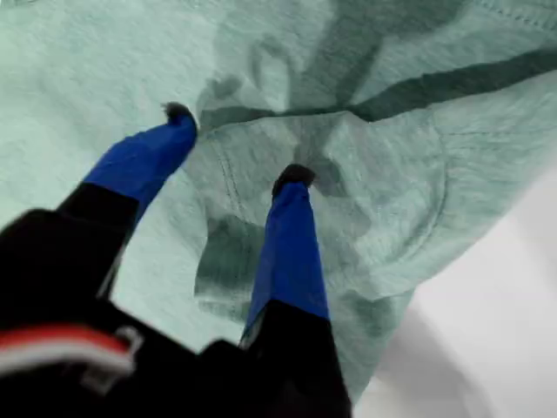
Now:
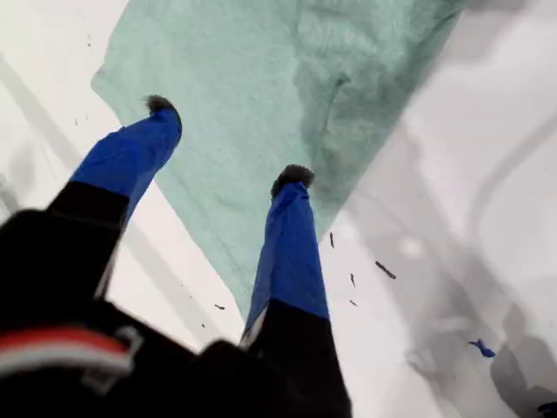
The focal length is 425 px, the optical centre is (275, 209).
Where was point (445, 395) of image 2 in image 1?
out of view
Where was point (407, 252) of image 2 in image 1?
out of view
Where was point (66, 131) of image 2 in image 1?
out of view
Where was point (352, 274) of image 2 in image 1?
out of view
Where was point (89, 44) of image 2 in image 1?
out of view
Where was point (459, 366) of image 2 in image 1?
out of view
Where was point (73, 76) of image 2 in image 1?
out of view
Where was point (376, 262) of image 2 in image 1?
out of view
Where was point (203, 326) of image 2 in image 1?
out of view
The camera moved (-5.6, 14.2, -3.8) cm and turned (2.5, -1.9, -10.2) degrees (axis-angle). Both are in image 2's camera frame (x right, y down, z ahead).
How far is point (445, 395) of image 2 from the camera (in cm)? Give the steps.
Same point in image 1: out of view, so can't triangulate
Estimated depth ≈ 29.8 cm
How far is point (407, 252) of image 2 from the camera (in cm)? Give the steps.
Same point in image 1: out of view, so can't triangulate
Estimated depth ≈ 28.9 cm
